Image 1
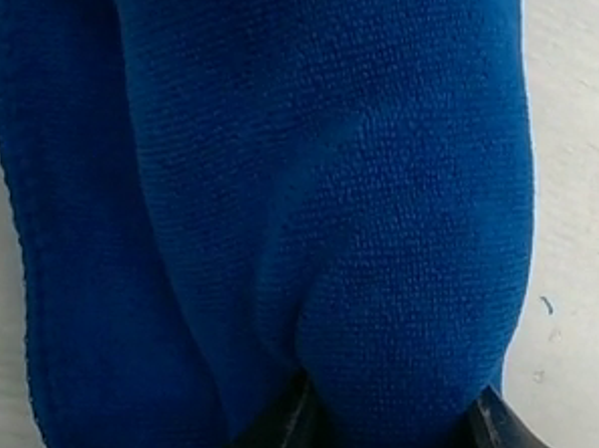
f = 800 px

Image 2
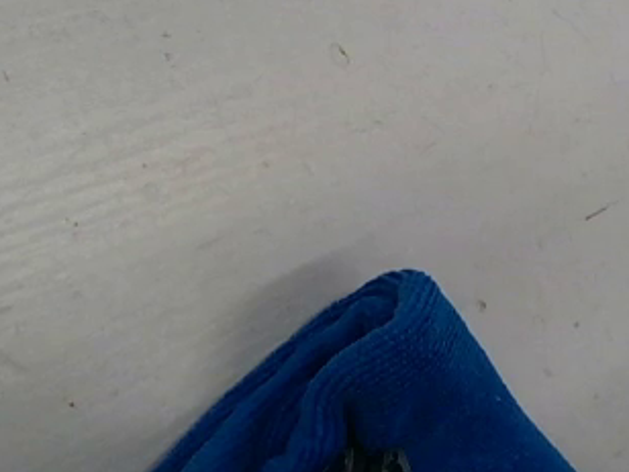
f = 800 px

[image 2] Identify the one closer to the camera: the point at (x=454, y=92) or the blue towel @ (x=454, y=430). the blue towel @ (x=454, y=430)
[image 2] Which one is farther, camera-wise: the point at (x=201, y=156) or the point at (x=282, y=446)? the point at (x=201, y=156)
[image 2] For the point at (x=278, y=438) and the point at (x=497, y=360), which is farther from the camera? the point at (x=497, y=360)
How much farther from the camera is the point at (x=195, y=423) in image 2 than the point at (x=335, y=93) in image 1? 3.0 cm
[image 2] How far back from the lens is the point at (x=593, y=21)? 22.1 cm
